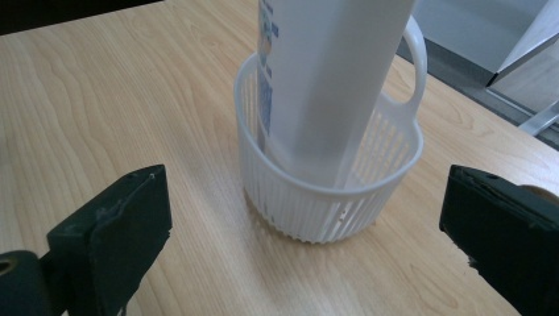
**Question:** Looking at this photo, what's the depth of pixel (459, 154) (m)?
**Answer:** approximately 0.280 metres

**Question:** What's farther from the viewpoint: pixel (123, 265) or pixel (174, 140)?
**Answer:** pixel (174, 140)

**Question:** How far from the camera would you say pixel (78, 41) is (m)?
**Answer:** approximately 0.383 metres

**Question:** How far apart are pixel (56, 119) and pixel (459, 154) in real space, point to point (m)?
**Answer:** approximately 0.406 metres

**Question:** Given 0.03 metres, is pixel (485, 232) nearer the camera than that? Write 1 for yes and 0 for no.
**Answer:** 0

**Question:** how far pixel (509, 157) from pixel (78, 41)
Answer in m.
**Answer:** approximately 0.532 metres

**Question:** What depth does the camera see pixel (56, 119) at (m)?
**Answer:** approximately 0.289 metres

